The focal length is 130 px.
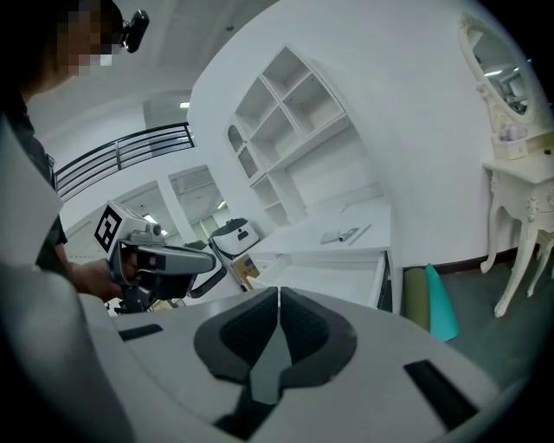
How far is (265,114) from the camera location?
39.72 inches

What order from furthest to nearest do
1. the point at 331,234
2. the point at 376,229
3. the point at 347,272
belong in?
the point at 331,234 > the point at 347,272 > the point at 376,229

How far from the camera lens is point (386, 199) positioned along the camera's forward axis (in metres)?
0.559

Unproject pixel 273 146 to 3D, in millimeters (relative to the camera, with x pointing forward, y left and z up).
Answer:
(1123, 38, 706)

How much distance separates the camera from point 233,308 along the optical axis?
0.067 m

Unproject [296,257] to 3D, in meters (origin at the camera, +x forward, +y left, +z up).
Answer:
(0.797, -0.120, -0.221)

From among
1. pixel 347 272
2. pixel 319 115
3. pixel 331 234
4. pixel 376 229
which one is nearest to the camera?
pixel 376 229

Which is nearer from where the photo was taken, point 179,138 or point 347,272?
point 347,272

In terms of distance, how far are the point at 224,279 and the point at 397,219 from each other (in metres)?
1.697

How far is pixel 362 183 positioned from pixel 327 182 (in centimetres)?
26.5

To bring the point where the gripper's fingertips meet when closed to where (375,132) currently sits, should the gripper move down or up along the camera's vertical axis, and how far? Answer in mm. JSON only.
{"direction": "up", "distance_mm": 585}

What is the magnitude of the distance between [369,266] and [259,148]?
1.122 meters

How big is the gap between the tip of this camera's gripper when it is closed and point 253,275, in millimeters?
1369

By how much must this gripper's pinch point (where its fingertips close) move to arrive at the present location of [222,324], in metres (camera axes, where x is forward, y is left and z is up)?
(-0.057, 0.019, 0.005)

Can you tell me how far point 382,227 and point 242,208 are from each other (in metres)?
1.888

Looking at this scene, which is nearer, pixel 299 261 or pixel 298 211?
pixel 299 261

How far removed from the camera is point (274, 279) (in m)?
0.716

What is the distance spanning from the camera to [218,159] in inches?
75.40

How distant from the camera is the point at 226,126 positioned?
41.87 inches

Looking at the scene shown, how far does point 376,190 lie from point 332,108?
0.626 m

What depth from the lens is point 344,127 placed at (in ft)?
2.208

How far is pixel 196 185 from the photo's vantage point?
3.129 metres

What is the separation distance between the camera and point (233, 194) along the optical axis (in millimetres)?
2055

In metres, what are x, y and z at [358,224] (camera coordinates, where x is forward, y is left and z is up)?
(0.561, -0.386, -0.012)

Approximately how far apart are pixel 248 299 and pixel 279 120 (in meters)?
1.159

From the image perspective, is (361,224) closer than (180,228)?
Yes

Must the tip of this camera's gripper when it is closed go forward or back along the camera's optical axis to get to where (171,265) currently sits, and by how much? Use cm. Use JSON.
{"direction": "forward", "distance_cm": 2.9}
